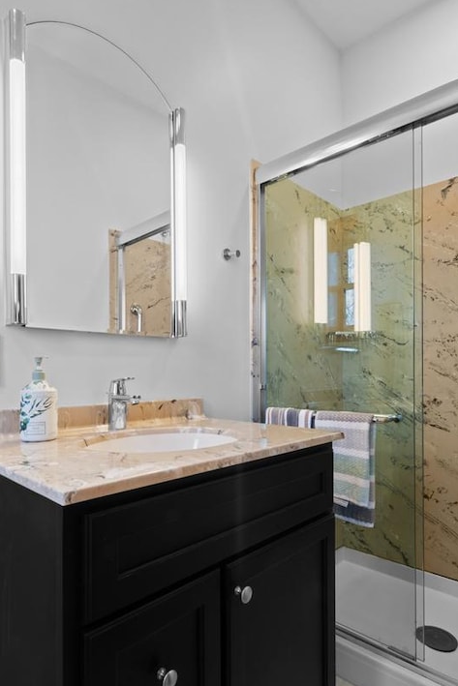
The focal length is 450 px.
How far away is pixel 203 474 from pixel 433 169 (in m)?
1.98

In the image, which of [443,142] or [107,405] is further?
[443,142]

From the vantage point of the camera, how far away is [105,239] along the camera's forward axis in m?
1.33

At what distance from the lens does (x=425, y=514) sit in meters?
2.06

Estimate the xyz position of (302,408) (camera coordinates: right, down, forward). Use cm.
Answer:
(28, 26, 176)

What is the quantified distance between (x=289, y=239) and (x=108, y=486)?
1.46m

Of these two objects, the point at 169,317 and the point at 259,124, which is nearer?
the point at 169,317

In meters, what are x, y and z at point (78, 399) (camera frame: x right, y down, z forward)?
(-0.42, 0.16, 1.26)

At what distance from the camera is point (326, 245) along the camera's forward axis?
1836 mm

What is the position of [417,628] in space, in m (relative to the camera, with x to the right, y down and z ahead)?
(0.63, 0.95, 1.48)

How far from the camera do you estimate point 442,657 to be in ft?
4.67

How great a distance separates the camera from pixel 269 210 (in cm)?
192

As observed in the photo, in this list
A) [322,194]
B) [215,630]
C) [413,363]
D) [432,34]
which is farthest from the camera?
[432,34]

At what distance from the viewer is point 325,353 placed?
71.0 inches

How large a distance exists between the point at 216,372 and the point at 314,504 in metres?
0.70

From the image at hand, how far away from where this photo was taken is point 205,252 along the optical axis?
1.69 metres

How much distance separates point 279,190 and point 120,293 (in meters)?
0.89

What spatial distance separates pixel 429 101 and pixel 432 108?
0.08 ft

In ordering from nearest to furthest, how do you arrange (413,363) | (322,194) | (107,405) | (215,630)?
1. (215,630)
2. (107,405)
3. (413,363)
4. (322,194)

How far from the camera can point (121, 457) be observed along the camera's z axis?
0.88m

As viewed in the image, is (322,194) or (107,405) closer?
(107,405)

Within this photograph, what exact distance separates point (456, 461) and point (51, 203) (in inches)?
75.2

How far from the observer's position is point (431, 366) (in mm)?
2131
